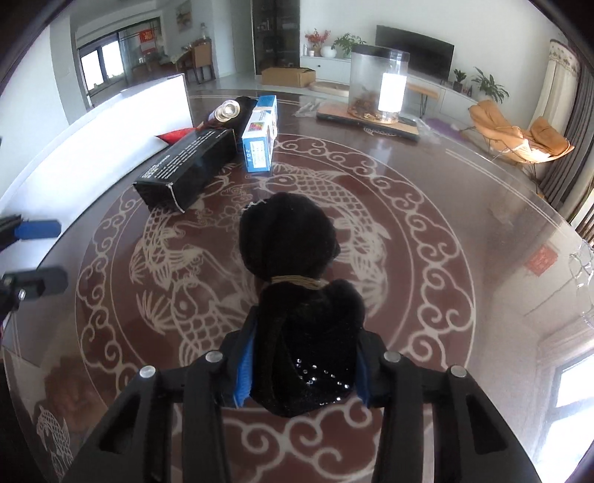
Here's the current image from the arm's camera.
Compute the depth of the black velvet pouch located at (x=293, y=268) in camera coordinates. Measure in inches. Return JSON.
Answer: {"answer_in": 4.3}
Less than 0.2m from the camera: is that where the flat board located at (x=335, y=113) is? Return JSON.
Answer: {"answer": false}
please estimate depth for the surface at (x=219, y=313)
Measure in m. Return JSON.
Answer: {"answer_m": 0.129}
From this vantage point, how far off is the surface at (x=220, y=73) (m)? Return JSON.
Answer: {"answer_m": 3.055}
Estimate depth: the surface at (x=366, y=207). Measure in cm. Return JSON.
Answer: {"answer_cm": 18.4}
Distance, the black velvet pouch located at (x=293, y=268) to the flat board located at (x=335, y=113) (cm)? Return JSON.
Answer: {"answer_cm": 29.5}
